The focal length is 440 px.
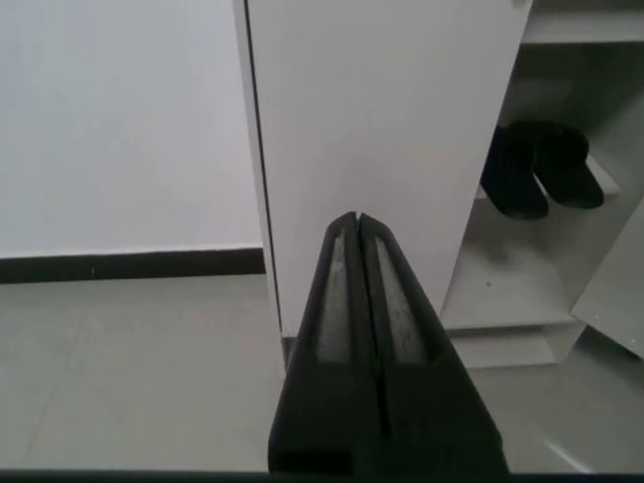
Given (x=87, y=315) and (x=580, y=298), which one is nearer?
(x=580, y=298)

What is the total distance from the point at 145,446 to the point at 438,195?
0.569 meters

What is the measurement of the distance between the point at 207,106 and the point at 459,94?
0.406 m

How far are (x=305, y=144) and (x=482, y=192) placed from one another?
0.917 ft

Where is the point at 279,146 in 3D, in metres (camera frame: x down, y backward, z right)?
(-0.090, -0.420, -0.040)

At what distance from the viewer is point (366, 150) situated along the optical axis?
436mm

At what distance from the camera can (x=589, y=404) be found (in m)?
0.716

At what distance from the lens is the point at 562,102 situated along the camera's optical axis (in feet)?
2.286

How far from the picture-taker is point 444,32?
0.367 meters

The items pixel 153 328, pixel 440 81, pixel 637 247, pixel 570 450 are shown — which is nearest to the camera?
pixel 440 81

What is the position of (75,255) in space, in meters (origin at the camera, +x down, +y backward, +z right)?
(0.027, -0.850, -0.475)

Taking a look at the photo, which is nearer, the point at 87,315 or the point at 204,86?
the point at 204,86

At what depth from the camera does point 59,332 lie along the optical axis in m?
0.813

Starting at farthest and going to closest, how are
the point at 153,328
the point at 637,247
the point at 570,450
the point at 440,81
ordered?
the point at 153,328 > the point at 570,450 > the point at 637,247 > the point at 440,81

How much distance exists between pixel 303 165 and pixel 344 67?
0.101m

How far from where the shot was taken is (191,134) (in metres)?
0.700

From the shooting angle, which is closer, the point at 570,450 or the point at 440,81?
the point at 440,81

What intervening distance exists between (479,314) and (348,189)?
1.149ft

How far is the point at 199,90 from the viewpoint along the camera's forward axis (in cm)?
65.4

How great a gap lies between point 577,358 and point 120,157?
857 mm

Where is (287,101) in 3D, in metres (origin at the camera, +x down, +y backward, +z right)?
(-0.124, -0.391, -0.030)

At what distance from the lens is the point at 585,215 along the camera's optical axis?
652 mm

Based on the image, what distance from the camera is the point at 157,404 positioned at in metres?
0.716
